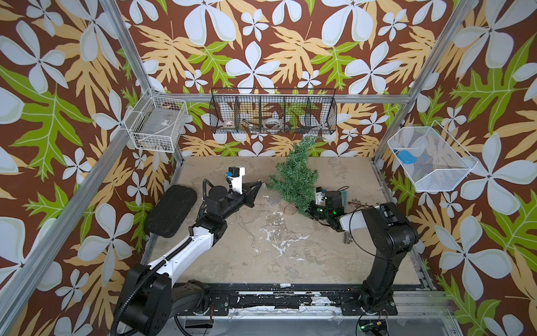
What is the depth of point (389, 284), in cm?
61.6
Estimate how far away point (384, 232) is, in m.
0.522
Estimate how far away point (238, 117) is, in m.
1.018
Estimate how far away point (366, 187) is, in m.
1.112
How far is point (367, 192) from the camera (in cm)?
108.5
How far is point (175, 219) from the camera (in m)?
0.909
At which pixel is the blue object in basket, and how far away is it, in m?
(404, 155), 0.879 m
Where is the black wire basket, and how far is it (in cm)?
(246, 111), 101.8 cm
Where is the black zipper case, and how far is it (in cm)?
(171, 199), 97.8 cm
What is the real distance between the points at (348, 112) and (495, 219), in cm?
68.2
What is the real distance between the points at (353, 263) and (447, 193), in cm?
44.6
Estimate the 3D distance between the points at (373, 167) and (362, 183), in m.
0.166
